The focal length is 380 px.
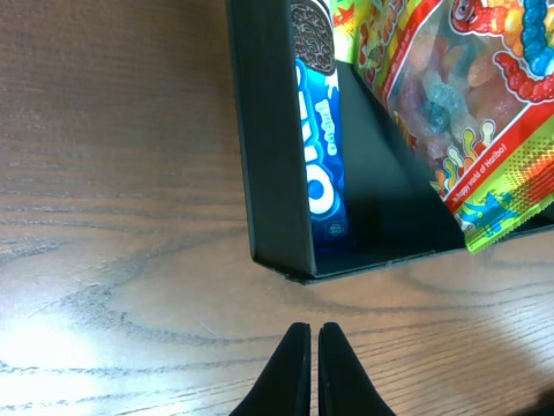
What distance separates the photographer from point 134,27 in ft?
0.718

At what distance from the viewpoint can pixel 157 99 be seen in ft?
0.734

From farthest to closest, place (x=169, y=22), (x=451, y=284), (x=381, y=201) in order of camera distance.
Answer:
(x=451, y=284) > (x=381, y=201) > (x=169, y=22)

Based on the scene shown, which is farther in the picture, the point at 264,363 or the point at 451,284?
the point at 451,284

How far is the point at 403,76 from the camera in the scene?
194 mm

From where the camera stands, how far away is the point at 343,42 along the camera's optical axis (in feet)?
0.815

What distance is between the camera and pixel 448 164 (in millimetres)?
175

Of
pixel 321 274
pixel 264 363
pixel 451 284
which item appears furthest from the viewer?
pixel 451 284

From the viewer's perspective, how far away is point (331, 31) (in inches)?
8.53

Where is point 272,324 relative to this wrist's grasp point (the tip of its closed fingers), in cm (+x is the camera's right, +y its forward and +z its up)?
(-1.1, 15.5, -4.3)

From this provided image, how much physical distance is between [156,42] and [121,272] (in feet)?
0.435

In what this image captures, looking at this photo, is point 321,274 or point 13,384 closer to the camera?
point 321,274

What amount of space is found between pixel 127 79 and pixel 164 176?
5.7cm

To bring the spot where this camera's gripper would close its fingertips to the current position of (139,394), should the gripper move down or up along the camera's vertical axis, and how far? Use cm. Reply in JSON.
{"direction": "down", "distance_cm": 7.3}

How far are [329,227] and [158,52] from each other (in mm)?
142

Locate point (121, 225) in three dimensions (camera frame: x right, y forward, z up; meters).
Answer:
(-0.086, 0.218, -0.010)

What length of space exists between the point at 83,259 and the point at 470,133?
20.6cm

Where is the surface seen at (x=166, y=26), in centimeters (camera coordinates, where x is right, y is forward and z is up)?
(-6.4, 22.5, 10.6)

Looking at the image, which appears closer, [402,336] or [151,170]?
[151,170]

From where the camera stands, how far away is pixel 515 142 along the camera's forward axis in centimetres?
14.1

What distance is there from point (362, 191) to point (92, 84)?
18.2cm

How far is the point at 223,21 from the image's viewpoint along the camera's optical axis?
0.776ft

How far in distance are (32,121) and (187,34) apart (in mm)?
97

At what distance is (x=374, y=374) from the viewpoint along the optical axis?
0.279 metres

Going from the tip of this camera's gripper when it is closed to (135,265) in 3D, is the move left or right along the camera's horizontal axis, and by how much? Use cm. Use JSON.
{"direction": "left", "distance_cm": 8.8}

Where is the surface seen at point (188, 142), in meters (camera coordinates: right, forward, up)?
(-0.052, 0.230, 0.039)

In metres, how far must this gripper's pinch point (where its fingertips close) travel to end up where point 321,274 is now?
0.078
